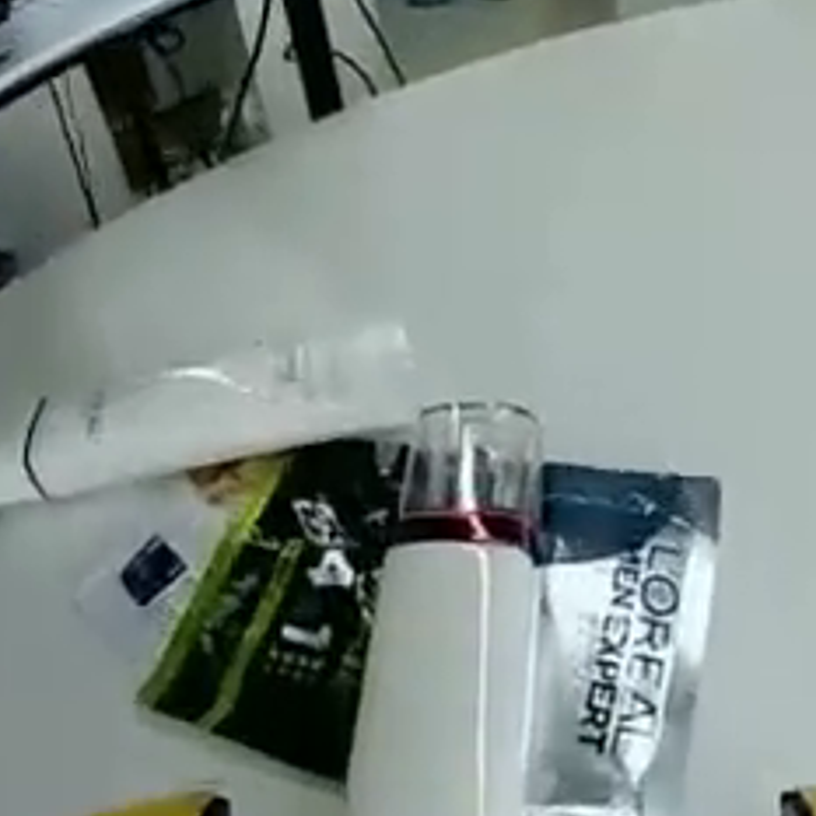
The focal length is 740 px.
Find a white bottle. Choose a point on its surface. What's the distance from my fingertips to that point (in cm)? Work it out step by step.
Where the fingertips would meet: pixel (567, 772), depth ≈ 12.8 cm
White bottle: pixel (443, 775), depth ≈ 14.1 cm
Forward = object depth − fingertip depth = 14.1 − 12.8 = 1.3 cm
Right of the fingertips ≈ -2.4 cm
Down from the fingertips ≈ 0.7 cm
Total distance = √(forward² + right² + down²) = √(1.3² + (-2.4)² + 0.7²) = 2.8 cm
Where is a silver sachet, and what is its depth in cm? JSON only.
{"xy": [642, 635], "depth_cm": 20.1}
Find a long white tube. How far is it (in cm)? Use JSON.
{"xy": [190, 415], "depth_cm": 24.9}
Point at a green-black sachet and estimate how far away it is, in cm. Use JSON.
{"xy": [285, 590], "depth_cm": 22.1}
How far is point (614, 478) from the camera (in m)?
0.237
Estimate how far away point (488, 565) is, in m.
0.174
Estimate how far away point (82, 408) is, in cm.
24.9
